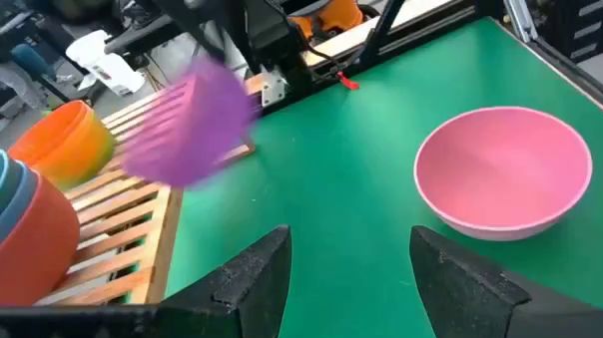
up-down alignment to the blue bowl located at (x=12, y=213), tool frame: Down by 2.0 inches.
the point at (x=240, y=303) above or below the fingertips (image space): Below.
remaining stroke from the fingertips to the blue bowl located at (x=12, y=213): 4.8 inches.
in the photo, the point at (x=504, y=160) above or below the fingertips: Above.
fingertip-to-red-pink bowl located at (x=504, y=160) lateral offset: Right by 7.7 inches.
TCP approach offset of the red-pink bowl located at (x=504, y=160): 10.1 inches.
